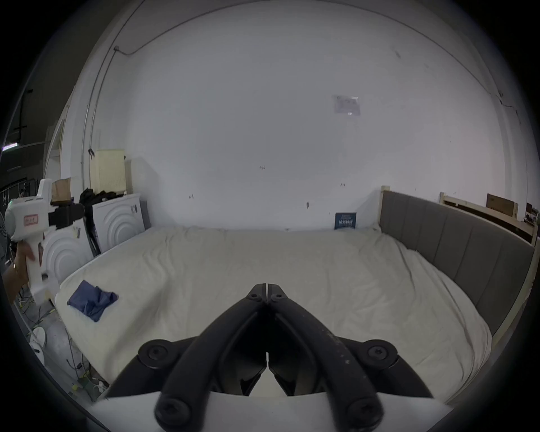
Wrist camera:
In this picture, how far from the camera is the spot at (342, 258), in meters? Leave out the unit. 0.710
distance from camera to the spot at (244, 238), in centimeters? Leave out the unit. 103.4
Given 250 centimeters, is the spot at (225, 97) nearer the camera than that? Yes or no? yes
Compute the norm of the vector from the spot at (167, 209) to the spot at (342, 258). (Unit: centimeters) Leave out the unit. 152.5
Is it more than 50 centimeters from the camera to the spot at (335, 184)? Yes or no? yes
